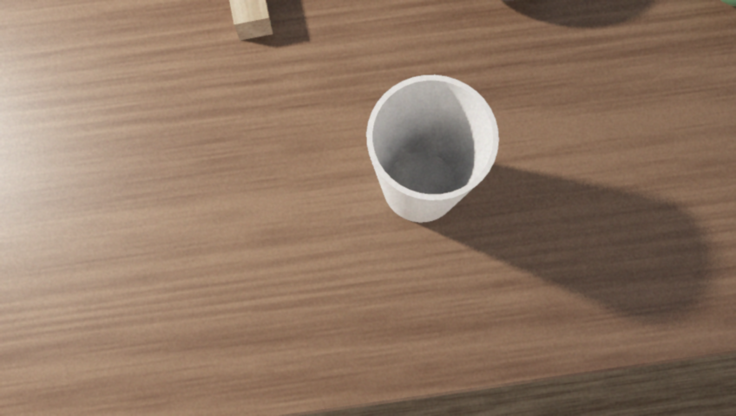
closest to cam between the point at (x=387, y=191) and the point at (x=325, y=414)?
Going with the point at (x=387, y=191).

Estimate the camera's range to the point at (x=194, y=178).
Close to 540 millimeters.

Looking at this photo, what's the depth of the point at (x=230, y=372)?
Around 510 millimeters.

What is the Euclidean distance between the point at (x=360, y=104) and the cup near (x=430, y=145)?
Approximately 60 millimeters.

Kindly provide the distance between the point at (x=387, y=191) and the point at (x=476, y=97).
About 76 millimeters.

